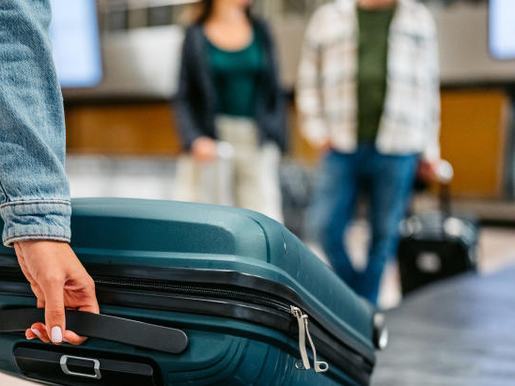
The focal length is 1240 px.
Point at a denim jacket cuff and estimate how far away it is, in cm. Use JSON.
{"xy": [36, 221], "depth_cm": 179.9}
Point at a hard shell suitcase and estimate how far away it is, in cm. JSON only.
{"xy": [185, 318], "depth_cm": 188.2}
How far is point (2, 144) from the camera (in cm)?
180.5
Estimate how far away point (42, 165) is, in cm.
181.0
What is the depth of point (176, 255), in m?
1.920
